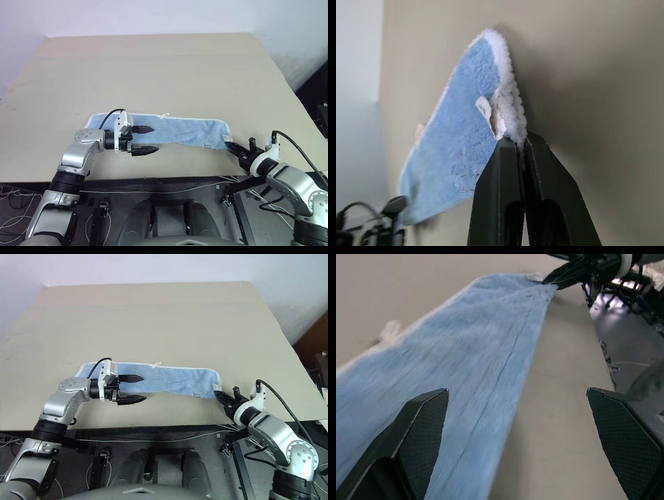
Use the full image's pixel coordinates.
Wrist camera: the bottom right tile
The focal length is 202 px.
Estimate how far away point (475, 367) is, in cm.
16.2
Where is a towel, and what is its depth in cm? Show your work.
Position in the image: (464, 367)
Edge pixels: (357, 356), (516, 409)
Apparent size = sqrt((516 - 357)^2 + (409 - 356)^2) = 168 px
Actual size ≈ 12.4 cm
Depth = focal length * actual size / apparent size = 202 * 12.4 / 168 = 14.9 cm
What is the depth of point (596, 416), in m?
0.096
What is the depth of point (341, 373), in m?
0.133
